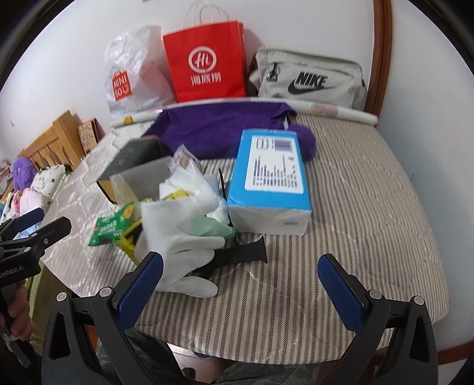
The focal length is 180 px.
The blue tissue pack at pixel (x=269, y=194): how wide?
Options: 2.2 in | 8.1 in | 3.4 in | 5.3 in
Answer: 3.4 in
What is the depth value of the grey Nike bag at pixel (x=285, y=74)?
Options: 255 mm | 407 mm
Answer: 407 mm
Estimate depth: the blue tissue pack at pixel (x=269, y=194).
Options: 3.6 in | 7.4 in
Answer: 7.4 in
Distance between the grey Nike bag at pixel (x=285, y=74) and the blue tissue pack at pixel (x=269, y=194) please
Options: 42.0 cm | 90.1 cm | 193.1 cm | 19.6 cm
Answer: 42.0 cm
